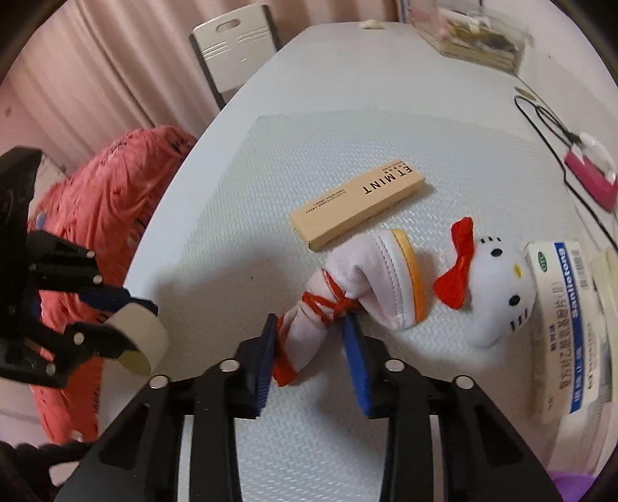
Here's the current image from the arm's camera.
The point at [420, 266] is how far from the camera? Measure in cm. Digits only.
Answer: 13.1
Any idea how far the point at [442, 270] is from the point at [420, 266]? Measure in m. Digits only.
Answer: 0.015
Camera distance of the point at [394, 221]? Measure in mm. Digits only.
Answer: 147
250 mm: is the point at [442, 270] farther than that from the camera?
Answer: No
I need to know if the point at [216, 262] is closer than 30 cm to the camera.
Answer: Yes
